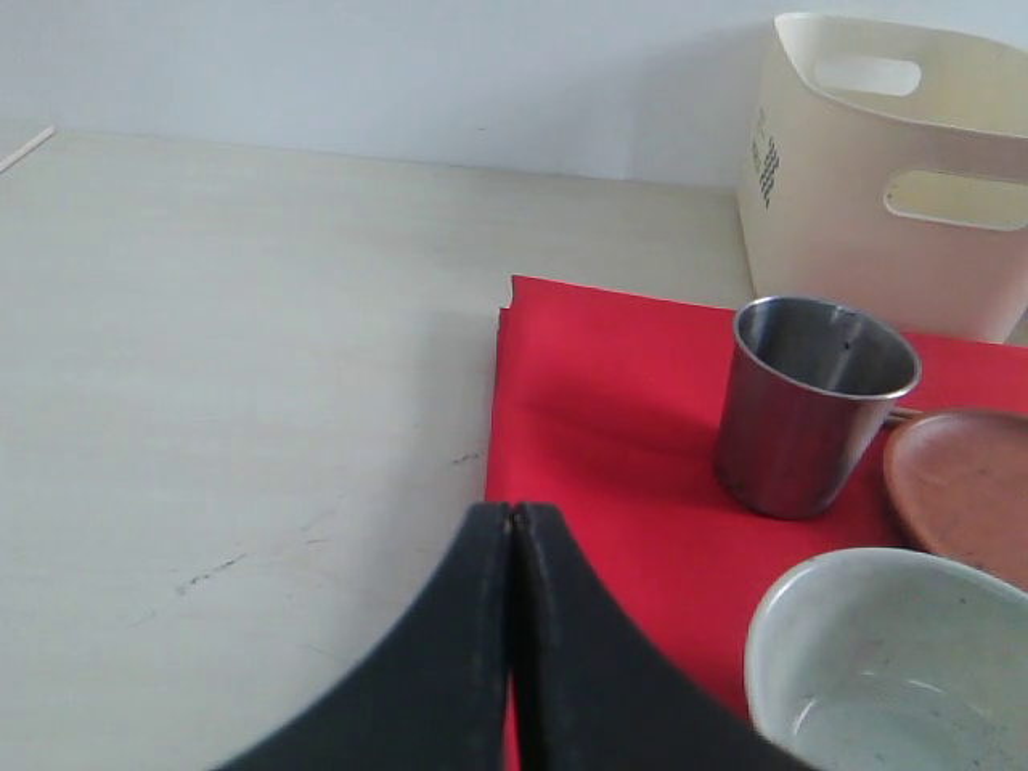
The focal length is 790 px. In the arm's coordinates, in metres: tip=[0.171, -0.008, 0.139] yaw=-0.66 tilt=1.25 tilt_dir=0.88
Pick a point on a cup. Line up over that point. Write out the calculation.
Cup: pixel (811, 402)
Spot straight below the gripper: below the picture
Gap right in the picture ≈ 0.126 m
Gap up in the picture ≈ 0.159 m
Picture right, in the arm's axes = (cos(yaw), sin(yaw)) = (cos(-0.66), sin(-0.66)) = (0.790, -0.613)
Picture up, in the arm's axes = (-sin(yaw), cos(yaw)) = (0.613, 0.790)
Move = gap right × picture right + gap up × picture up = 0.126 × (0.790, -0.613) + 0.159 × (0.613, 0.790) = (0.197, 0.048) m
New position = tip + move = (0.171, -0.008) + (0.197, 0.048) = (0.368, 0.040) m
Distance to move = √(0.197² + 0.048²) = 0.203 m
Already lined up (within 0.02 m)? 0.203 ≥ 0.02, so no
